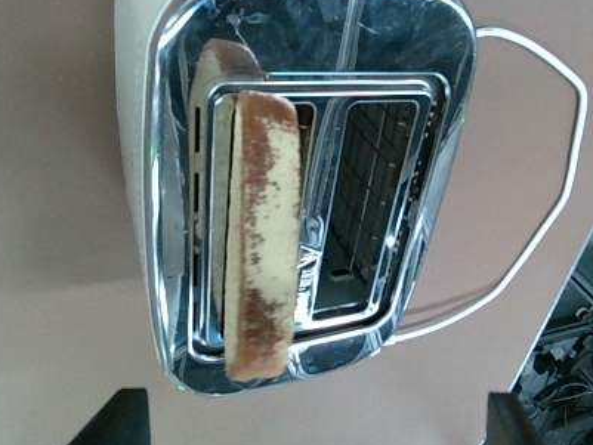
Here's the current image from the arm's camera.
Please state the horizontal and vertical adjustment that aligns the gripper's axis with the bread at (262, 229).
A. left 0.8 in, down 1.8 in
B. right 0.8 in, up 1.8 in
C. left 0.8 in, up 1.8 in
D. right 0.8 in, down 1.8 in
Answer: C
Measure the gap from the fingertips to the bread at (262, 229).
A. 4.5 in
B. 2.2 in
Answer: B
